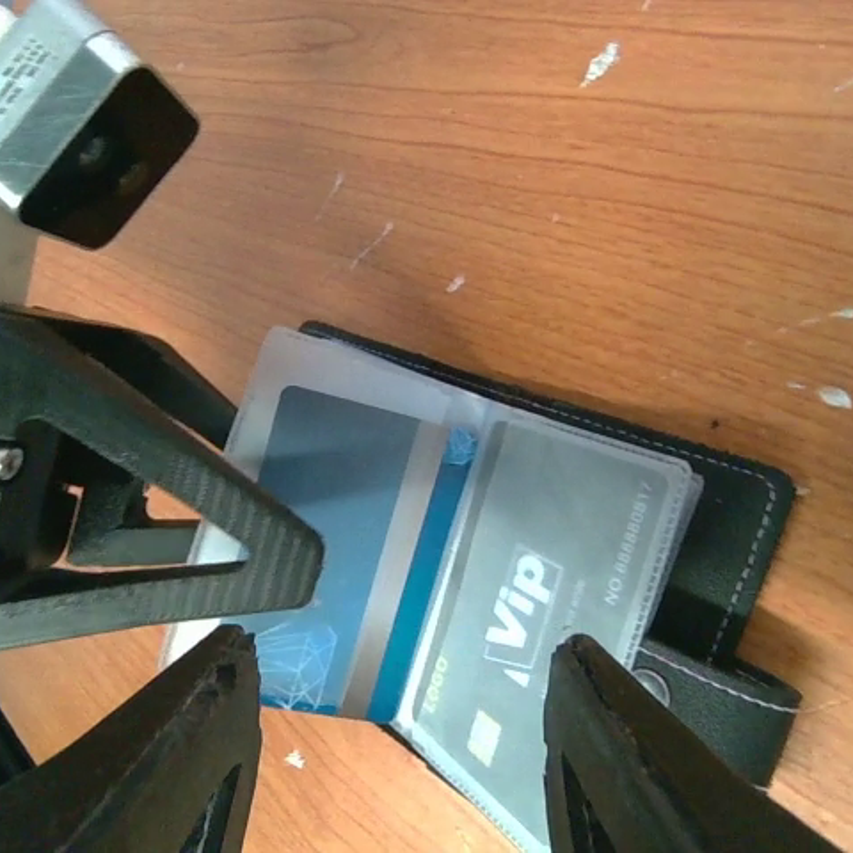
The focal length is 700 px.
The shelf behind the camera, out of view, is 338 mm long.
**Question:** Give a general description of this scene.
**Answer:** An open black card holder with stitched edges lies on a wood-grain surface marked with pale chips and scratches. Its clear sleeves show cards, and dark gripper parts reach in from the left and the bottom.

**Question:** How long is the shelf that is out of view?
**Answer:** 338 mm

**Question:** The blue credit card at (349, 516) within 0.2 meters of the fingers' ends? Yes or no?
**Answer:** yes

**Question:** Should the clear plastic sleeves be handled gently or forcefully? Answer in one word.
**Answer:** Gently

**Question:** How far sideways must you move the gripper to be aligned with the black cover at (738, 516)?
**Answer:** right by 0.072 meters

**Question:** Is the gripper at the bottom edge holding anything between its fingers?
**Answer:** No, its fingers are open and nothing is gripped between them.

